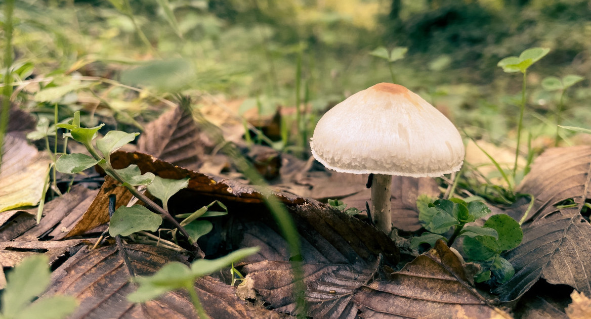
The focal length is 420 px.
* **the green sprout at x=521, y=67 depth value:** 0.133 m.
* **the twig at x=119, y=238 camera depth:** 0.101 m.
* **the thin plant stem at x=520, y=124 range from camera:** 0.142 m.
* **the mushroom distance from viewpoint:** 0.099 m.
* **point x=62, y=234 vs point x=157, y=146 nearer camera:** Point x=62, y=234.
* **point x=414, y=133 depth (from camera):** 0.100 m.
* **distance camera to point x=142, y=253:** 0.100 m.
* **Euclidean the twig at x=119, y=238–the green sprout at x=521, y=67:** 0.127 m.
